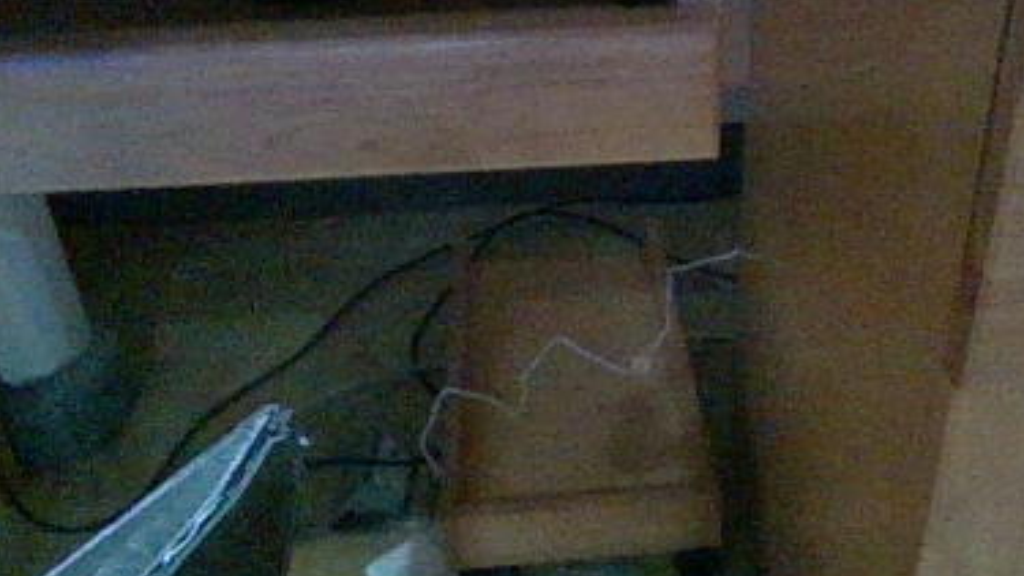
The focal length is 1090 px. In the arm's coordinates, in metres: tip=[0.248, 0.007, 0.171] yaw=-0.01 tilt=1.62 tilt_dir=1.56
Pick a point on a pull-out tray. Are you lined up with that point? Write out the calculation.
Pull-out tray: pixel (236, 102)
Where the gripper would land, going straight down: (730, 450)
Gap right in the picture ≈ -0.136 m
Gap up in the picture ≈ 0.234 m
Picture right, in the arm's axes = (cos(yaw), sin(yaw)) = (cos(-0.01), sin(-0.01)) = (1.000, -0.010)
Picture up, in the arm's axes = (-sin(yaw), cos(yaw)) = (0.010, 1.000)
Move = gap right × picture right + gap up × picture up = -0.136 × (1.000, -0.010) + 0.234 × (0.010, 1.000) = (-0.134, 0.235) m
Target = tip + move = (0.248, 0.007) + (-0.134, 0.235) = (0.114, 0.242) m
Length of the move = √((-0.134)² + 0.235²) = 0.271 m
Lined up (within 0.02 m)? 0.271 ≥ 0.02, so no
